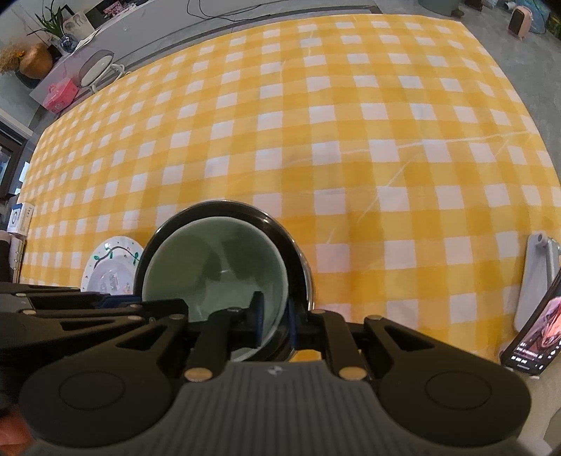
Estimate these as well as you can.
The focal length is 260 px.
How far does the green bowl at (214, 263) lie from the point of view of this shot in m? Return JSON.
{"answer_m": 0.163}

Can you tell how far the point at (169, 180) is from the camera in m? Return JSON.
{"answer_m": 0.318}

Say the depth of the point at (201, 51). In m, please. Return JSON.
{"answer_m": 0.398}

